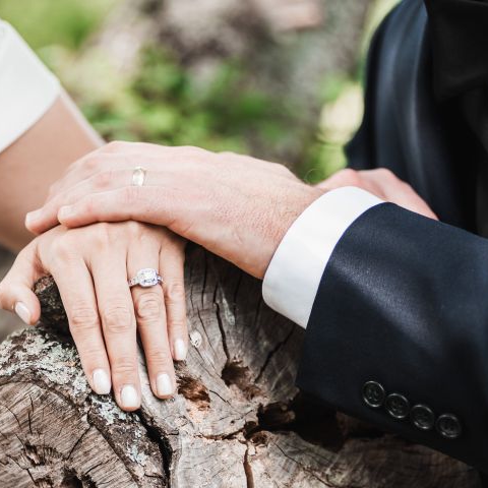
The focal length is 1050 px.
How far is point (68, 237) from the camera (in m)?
0.571
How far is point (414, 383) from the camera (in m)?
0.536
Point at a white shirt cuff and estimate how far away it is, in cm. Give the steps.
Location: (311, 251)
Edges: (275, 309), (351, 187)
Size in the image = √((351 - 275)² + (309 - 187)²) = 144 px
Physical size ≈ 7.6 cm
Depth = focal length × physical size / size in the image = 1050 × 7.6 / 144 = 55.4 cm
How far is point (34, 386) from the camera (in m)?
0.550
